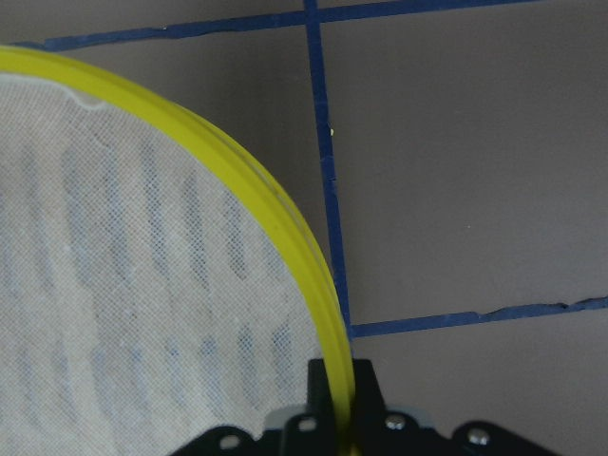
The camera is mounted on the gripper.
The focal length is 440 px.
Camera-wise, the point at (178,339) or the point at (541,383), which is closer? the point at (178,339)
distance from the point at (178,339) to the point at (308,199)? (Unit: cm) 19.0 centimetres
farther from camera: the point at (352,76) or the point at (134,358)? the point at (352,76)
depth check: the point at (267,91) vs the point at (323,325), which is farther the point at (267,91)
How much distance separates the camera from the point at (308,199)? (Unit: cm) 33.4 centimetres
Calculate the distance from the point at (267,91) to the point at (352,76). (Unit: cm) 6.4 centimetres
